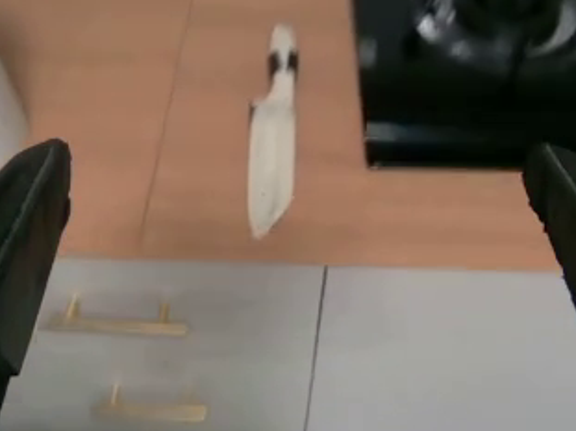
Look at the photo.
What is the depth separation between the surface at (189, 187) and the surface at (175, 34), the farther of the two? Roughly is fine.
about 13 cm
How much distance separates the camera from the knife at (273, 135)? Roughly is fine.
about 56 cm
Distance of the surface at (413, 261) from camera < 30 cm?
no
distance from the knife at (273, 135) to the surface at (413, 261)? Roughly is fine.
about 17 cm
Of the surface at (275, 400) and the surface at (341, 135), which one is farther from the camera?
the surface at (275, 400)
